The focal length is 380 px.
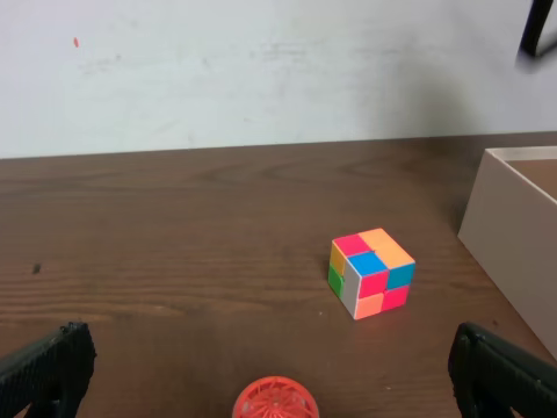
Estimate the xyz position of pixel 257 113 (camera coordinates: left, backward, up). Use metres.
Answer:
(0.034, -0.585, 0.148)

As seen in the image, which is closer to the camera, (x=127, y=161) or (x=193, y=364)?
(x=193, y=364)

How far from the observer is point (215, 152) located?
1.950 feet

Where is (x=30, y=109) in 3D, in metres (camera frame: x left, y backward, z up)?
(0.369, -0.544, 0.148)

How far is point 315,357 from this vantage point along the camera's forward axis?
284mm

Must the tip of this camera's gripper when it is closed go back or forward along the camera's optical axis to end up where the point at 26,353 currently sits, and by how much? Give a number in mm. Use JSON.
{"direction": "back", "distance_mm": 22}

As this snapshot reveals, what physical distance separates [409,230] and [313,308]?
0.160 m

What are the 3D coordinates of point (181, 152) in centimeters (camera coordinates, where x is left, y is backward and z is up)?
(15.4, -59.5, 9.0)

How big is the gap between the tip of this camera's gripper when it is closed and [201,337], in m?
0.222

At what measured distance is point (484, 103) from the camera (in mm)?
620

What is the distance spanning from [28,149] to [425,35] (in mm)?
627

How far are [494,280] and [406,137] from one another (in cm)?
34.3

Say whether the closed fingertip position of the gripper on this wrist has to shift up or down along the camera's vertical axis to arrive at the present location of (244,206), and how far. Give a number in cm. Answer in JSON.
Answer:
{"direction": "up", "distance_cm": 3.7}

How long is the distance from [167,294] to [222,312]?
0.057 m

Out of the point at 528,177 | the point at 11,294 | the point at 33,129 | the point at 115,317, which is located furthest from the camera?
the point at 33,129

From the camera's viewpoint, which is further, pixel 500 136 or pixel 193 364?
pixel 500 136

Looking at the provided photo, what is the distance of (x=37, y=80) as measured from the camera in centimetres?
52.5

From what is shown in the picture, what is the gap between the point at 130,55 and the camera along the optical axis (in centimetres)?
52.1

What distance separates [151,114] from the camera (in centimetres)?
56.7

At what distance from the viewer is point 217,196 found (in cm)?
48.0

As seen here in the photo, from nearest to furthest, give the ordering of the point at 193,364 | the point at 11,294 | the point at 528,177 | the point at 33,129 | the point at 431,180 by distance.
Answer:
the point at 193,364 → the point at 11,294 → the point at 528,177 → the point at 431,180 → the point at 33,129

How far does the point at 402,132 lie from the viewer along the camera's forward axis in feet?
2.069

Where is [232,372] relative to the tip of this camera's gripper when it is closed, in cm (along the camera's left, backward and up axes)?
(2.9, -17.7, -8.5)

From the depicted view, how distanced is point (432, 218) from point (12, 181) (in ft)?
1.850

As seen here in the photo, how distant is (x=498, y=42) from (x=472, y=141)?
14.9 cm

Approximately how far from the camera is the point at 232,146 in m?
0.611
